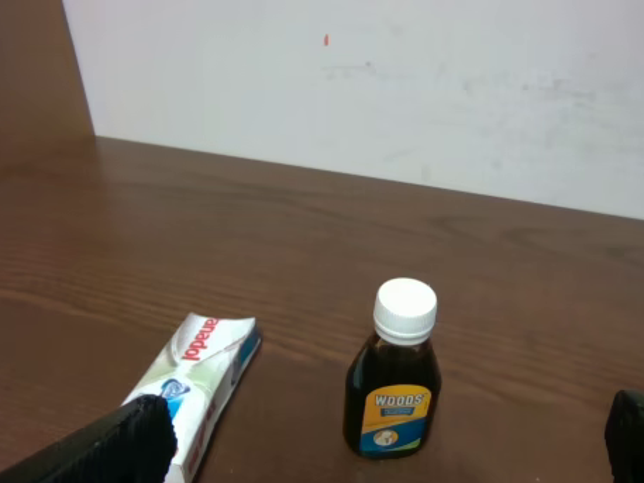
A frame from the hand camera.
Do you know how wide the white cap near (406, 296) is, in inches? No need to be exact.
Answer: 1 inch or so.
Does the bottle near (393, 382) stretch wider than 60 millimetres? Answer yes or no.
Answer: No.
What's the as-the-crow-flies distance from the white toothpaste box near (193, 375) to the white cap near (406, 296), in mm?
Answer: They're about 142 millimetres apart.
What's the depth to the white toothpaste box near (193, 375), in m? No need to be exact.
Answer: I'd say 0.27 metres.
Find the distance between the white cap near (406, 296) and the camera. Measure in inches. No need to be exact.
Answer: The depth is 9 inches.
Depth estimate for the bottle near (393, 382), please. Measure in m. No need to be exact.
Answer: Roughly 0.23 metres.
